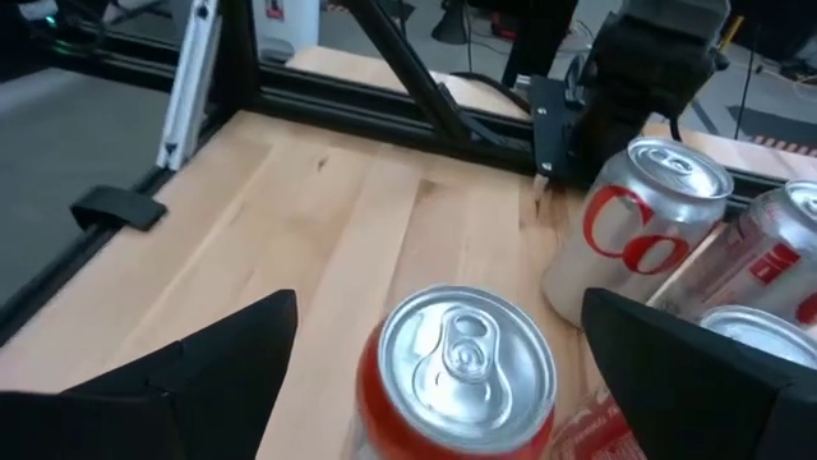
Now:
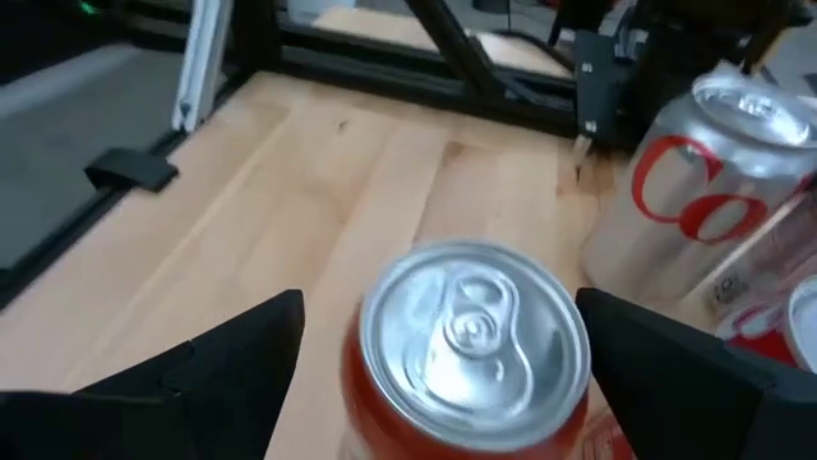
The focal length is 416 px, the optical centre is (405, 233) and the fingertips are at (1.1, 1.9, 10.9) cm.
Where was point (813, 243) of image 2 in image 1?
[727, 272]
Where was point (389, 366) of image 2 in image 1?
[402, 387]
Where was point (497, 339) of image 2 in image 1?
[484, 366]
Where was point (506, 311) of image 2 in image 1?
[490, 343]
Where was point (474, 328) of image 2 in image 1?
[466, 356]
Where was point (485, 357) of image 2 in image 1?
[475, 380]
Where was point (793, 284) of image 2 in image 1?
[710, 308]
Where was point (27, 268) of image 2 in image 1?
[20, 308]
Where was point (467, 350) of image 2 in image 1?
[462, 375]
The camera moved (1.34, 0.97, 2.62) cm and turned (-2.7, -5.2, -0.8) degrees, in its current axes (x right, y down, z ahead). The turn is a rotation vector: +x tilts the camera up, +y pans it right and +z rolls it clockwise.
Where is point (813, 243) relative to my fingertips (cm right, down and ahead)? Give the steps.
Same point in image 1: (727, 272)
Lens distortion: small
With the camera's turn undone = (727, 272) rotated by (2.7, 5.2, 0.8) degrees = (790, 260)
Disparity in x = 790 - 813 = -23 px
Pixels from centre = 790 - 405 = 385 px
Depth = (focal length * move right - pixels from centre * move ahead) / disparity = (416 * 1.34 - 385 * 2.62) / (-23) = (557.44 - 1008.7) / (-23) = -451.26 / (-23) = 19.6 cm
Right of the camera ≈ 19.5 cm
Down from the camera ≈ 0.5 cm
From the fingertips = (right, down, depth) - fingertips = (19.5, 0.5, 19.6) - (1.1, 1.9, 10.9) = (18.4, -1.4, 8.7) cm
Between the fingers? no
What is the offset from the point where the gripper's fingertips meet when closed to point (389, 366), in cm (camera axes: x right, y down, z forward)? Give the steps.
Same point in image 1: (402, 387)
Lens distortion: small
With the camera's turn undone = (402, 387) rotated by (2.7, 5.2, 0.8) degrees = (438, 366)
Disparity in x = 438 - 389 = 49 px
Pixels from centre = 438 - 405 = 33 px
Depth = (focal length * move right - pixels from centre * move ahead) / disparity = (416 * 1.34 - 33 * 2.62) / 49 = (557.44 - 86.46) / 49 = 470.98 / 49 = 9.6 cm
Right of the camera = (x - centre x) * depth / focal length = (389 - 405) * 9.6 / 416 = -0.4 cm
Down from the camera = (y - centre y) * depth / focal length = (366 - 233) * 9.6 / 416 = 3.1 cm
From the fingertips = (right, down, depth) - fingertips = (-0.4, 3.1, 9.6) - (1.1, 1.9, 10.9) = (-1.5, 1.2, -1.3) cm
Between the fingers? yes
